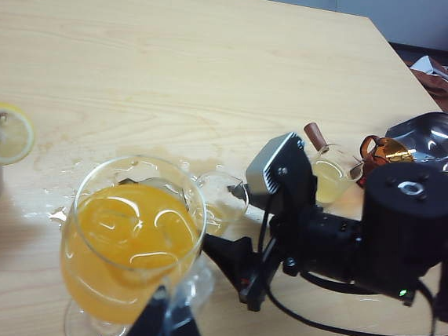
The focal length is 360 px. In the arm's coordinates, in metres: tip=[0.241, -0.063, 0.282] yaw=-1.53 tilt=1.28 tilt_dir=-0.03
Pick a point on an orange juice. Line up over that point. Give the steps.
Orange juice: at (140, 231)
Going straight down, the gripper lands: below the picture
Gap right in the picture: about -0.009 m
Gap up in the picture: about 0.070 m
Picture right, in the arm's axes = (cos(yaw), sin(yaw)) = (cos(-1.53), sin(-1.53)) = (0.041, -0.999)
Picture up, in the arm's axes = (-sin(yaw), cos(yaw)) = (0.999, 0.041)
Move = gap right * picture right + gap up * picture up = -0.009 * (0.041, -0.999) + 0.070 * (0.999, 0.041) = (0.070, 0.012) m
New position = tip + move = (0.241, -0.063) + (0.070, 0.012) = (0.311, -0.051) m
Distance to move = sqrt(0.070^2 + 0.012^2) = 0.071 m
Lined up already (within 0.02 m)? 0.071 >= 0.02, so no
